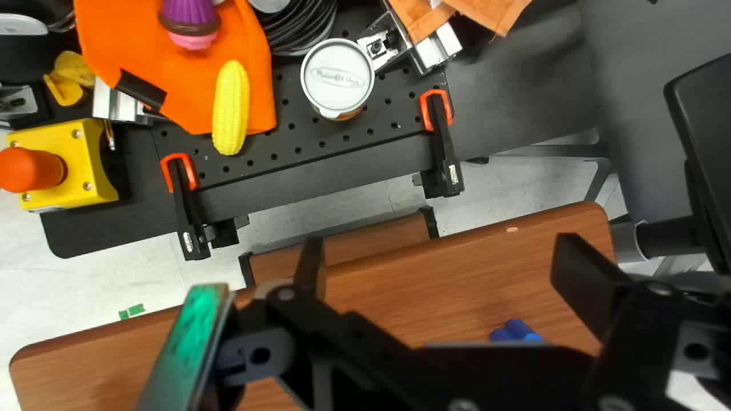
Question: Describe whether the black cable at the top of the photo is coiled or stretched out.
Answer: Coiled up

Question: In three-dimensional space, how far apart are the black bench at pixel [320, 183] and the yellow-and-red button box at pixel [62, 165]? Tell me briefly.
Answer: ~24.3 cm

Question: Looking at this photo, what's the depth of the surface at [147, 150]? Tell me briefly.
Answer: Approximately 44.5 cm.

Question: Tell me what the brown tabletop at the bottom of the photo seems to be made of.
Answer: It seems to be made of wood or a wood-look laminate.

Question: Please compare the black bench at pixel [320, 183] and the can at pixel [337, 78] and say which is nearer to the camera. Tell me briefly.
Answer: the can

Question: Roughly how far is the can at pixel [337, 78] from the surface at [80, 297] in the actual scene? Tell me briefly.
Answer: Just about 104.8 cm.

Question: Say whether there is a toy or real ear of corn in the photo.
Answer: Yes, there is a yellow ear of corn near the top left.

